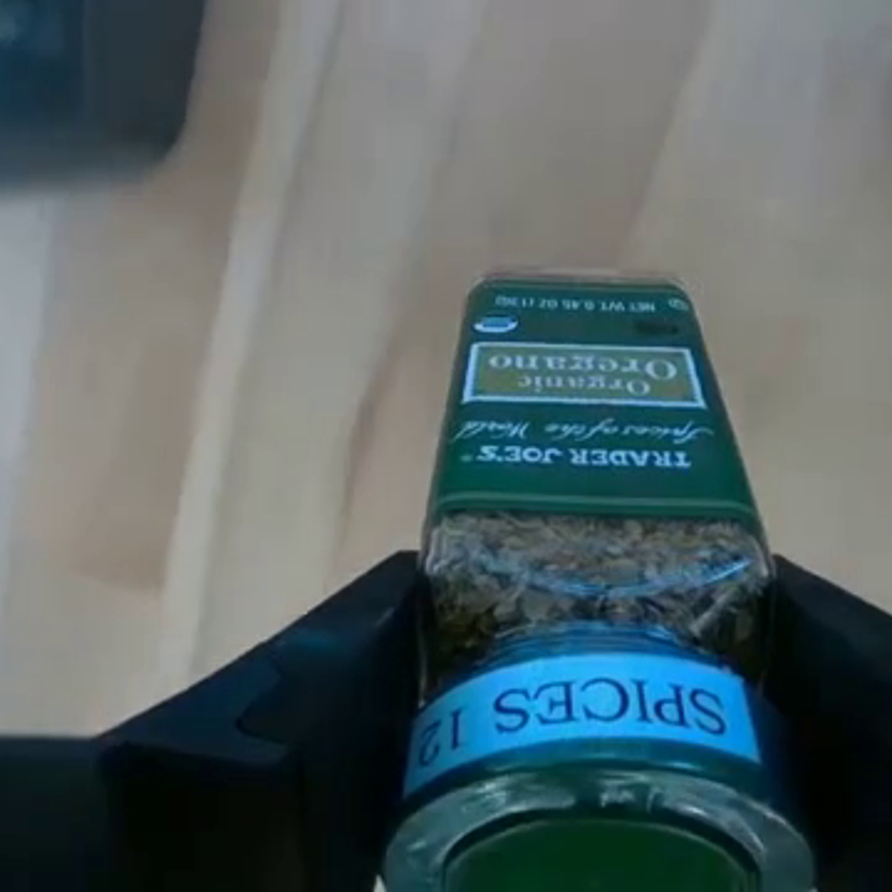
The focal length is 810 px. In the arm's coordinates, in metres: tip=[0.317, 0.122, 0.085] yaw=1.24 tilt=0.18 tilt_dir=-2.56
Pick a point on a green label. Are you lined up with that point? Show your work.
Green label: at (585, 422)
Where the gripper would land: (587, 594)
Gap right in the picture ≈ -0.001 m
Gap up in the picture ≈ 0.023 m
Picture right, in the arm's axes = (cos(yaw), sin(yaw)) = (cos(1.24), sin(1.24)) = (0.325, 0.946)
Picture up, in the arm's axes = (-sin(yaw), cos(yaw)) = (-0.946, 0.325)
Move = gap right * picture right + gap up * picture up = -0.001 * (0.325, 0.946) + 0.023 * (-0.946, 0.325) = (-0.022, 0.007) m
New position = tip + move = (0.317, 0.122) + (-0.022, 0.007) = (0.295, 0.129) m
Length of the move = sqrt((-0.022)^2 + 0.007^2) = 0.023 m
Lined up (within 0.02 m)? 0.023 >= 0.02, so no
